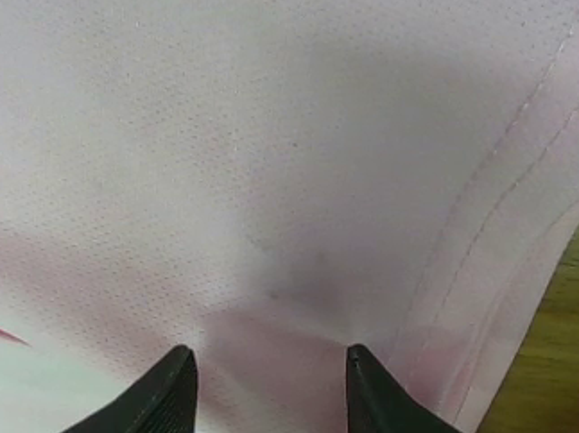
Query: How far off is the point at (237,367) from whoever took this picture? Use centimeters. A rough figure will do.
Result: Roughly 16 centimeters.
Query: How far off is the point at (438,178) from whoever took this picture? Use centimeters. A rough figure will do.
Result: Roughly 14 centimeters.
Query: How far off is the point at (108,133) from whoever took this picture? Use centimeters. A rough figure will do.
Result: Roughly 15 centimeters.
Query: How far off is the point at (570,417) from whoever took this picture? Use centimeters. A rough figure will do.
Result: Roughly 17 centimeters.
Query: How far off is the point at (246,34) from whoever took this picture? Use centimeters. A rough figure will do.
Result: Roughly 13 centimeters.
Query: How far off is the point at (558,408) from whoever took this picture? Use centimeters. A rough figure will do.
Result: Roughly 16 centimeters.
